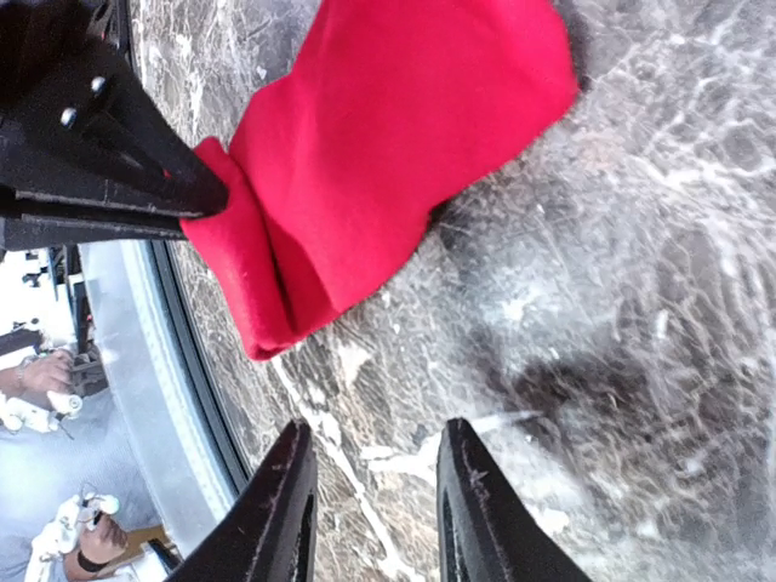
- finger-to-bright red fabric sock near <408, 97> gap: 0.078 m.
